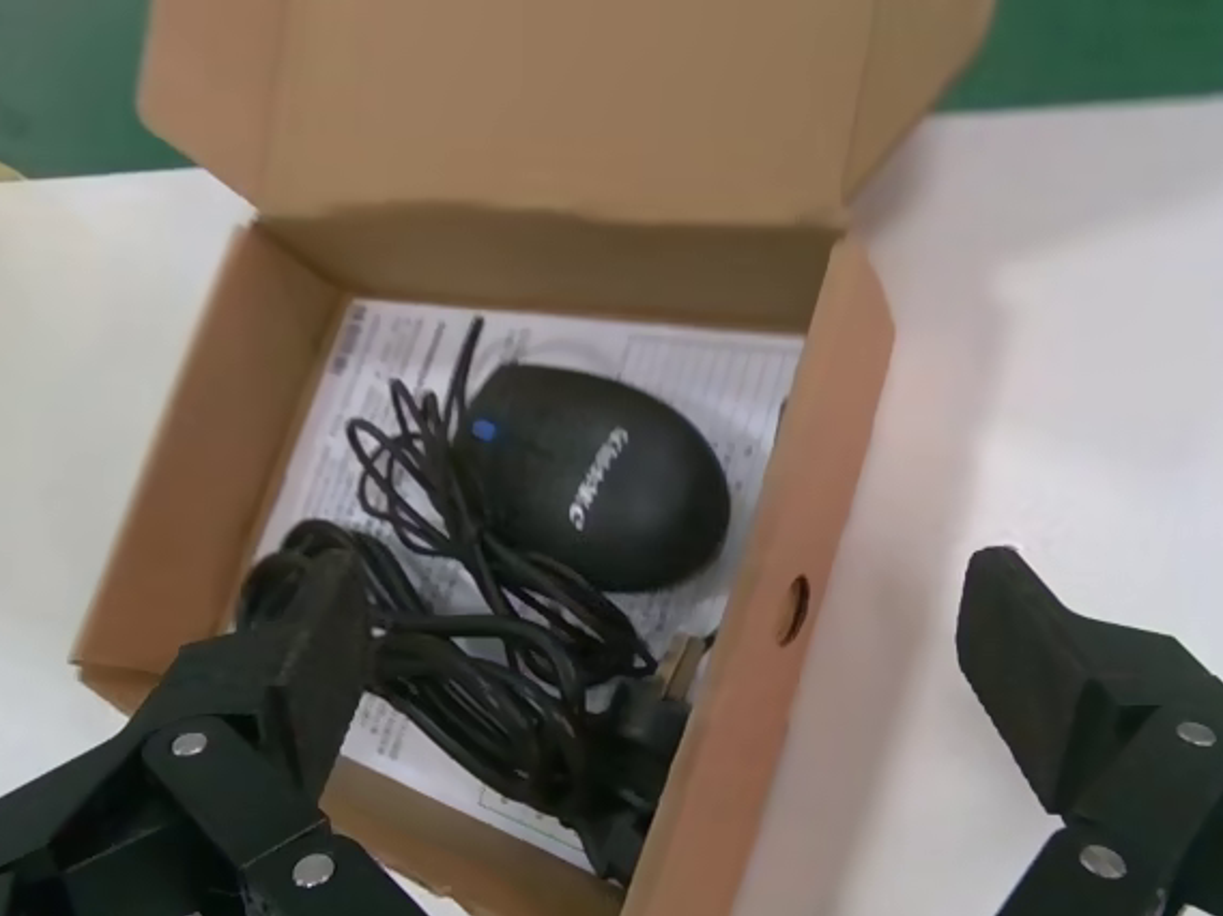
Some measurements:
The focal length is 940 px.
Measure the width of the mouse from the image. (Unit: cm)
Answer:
It measures about 5.3 centimetres.
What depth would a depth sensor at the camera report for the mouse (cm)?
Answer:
25.8 centimetres or so.
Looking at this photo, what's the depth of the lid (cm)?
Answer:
It's 25.9 centimetres away.
